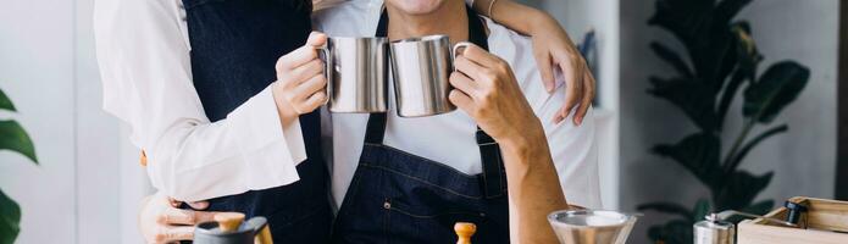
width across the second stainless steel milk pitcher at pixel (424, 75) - 0.07 m
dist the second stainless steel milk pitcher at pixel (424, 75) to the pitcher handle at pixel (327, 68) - 0.11 m
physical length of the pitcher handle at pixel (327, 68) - 0.07 m
